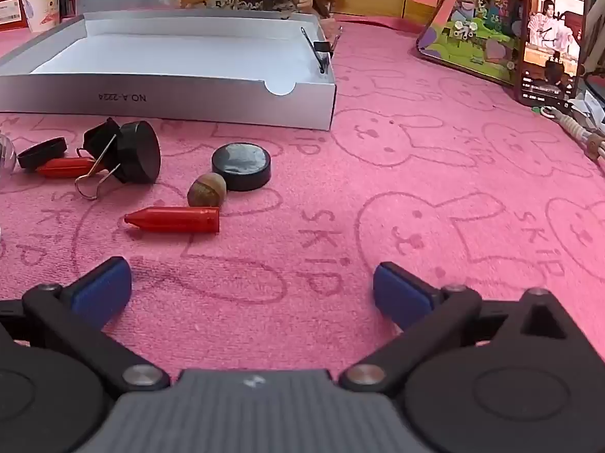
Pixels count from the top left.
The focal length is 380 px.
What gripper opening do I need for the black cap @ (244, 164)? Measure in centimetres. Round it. roughly 3 cm
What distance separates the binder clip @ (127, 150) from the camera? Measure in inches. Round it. roughly 8 in
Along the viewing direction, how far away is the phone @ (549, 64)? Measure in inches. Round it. roughly 12 in
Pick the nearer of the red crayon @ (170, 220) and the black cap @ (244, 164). the red crayon
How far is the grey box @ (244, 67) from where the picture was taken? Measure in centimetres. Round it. roughly 36 cm
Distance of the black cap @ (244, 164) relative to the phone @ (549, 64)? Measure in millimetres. roughly 363 mm
